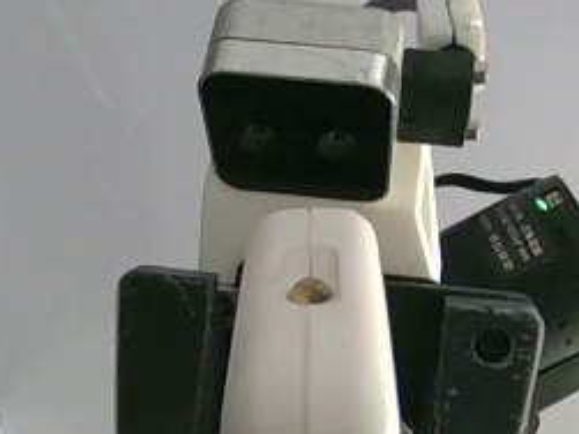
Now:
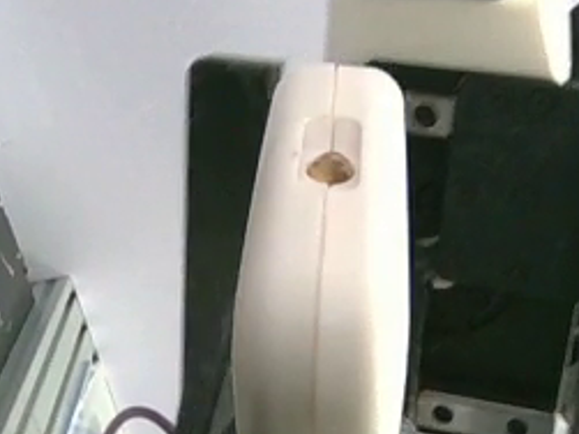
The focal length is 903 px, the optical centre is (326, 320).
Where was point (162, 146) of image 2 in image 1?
[89, 277]
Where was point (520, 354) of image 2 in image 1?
out of view
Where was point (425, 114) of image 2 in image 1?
hidden
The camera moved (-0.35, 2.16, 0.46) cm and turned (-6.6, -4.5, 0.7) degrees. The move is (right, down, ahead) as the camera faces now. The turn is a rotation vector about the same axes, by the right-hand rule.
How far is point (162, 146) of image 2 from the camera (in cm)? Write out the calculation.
Same point in image 1: (89, 277)
Lens distortion: small
Without the rotation = (89, 277) rotated by (6.6, 4.5, -0.7) degrees = (160, 176)
Disparity in y = 176 - 146 = 30 px
Pixels from centre = 176 - 320 = -144 px
Depth = (focal length * move down - pixels from centre * move ahead) / disparity = (903 * 2.16 - (-144) * 0.46) / 30 = (1950.48 - (-66.24)) / 30 = 2016.72 / 30 = 67.2 cm
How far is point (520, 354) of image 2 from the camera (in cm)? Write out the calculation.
Same point in image 1: out of view, so can't triangulate
Depth by eye: about 24.1 cm
